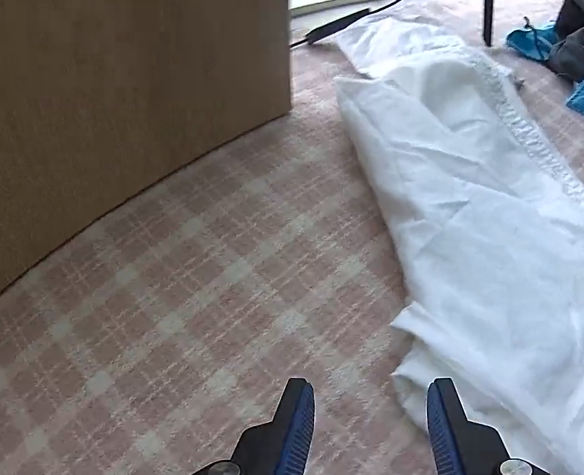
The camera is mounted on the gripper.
How far away from the viewer does the surface at (x=31, y=209) sit? Roughly is fine. Tell me briefly. About 20 cm.
Can you tell how far the surface at (x=209, y=277) is from the camera? Roughly is fine. Tell me briefly. It's roughly 22 cm from the lens.
how far away is the surface at (x=363, y=27) from the surface at (x=209, y=277)
Roughly is fine. Tell me briefly. It's about 31 cm.
Distance from camera to the surface at (x=145, y=447): does it exceed 39 cm? Yes or no? No.
